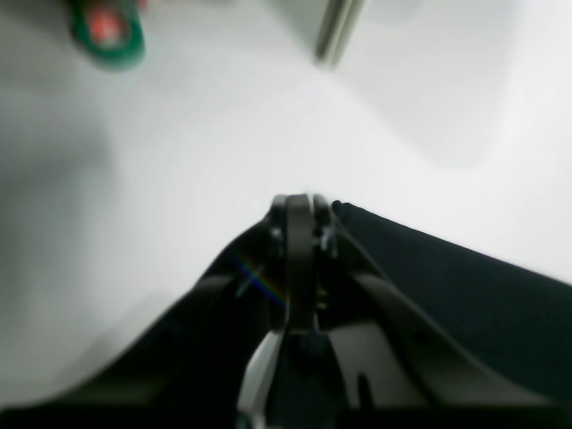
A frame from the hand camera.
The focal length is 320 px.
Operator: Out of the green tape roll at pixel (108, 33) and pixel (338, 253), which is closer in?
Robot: pixel (338, 253)
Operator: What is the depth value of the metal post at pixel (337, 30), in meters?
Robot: 0.287 meters
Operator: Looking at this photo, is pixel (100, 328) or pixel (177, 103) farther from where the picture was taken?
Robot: pixel (177, 103)
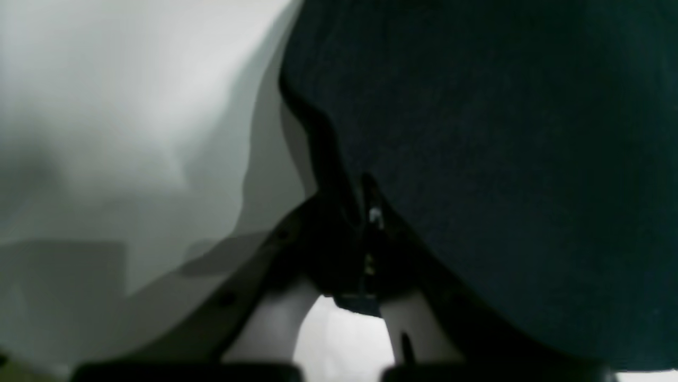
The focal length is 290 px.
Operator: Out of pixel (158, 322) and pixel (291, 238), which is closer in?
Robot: pixel (291, 238)
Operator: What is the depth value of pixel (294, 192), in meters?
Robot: 0.134 meters
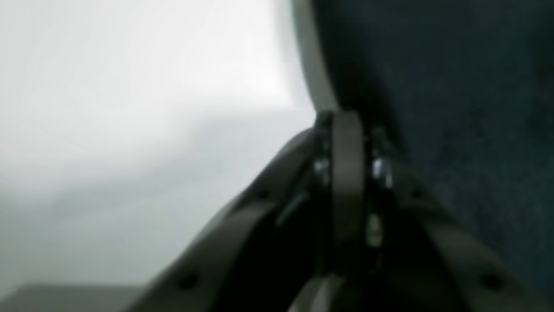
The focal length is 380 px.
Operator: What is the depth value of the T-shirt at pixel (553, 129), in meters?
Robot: 0.130 meters
